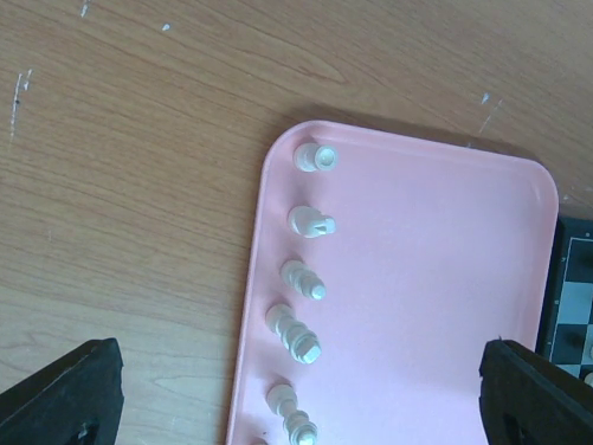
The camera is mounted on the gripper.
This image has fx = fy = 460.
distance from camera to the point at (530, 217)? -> Approx. 33.5 cm.
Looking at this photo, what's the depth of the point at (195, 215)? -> Approx. 26.0 cm.
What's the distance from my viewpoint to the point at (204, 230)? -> Approx. 26.2 cm.
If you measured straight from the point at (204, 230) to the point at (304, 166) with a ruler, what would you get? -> Approx. 6.8 cm.
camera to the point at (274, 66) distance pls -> Approx. 26.2 cm.
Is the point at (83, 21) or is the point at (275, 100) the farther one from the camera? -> The point at (275, 100).
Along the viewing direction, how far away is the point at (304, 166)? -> Approx. 26.5 cm.
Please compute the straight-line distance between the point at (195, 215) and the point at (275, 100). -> Approx. 8.0 cm.
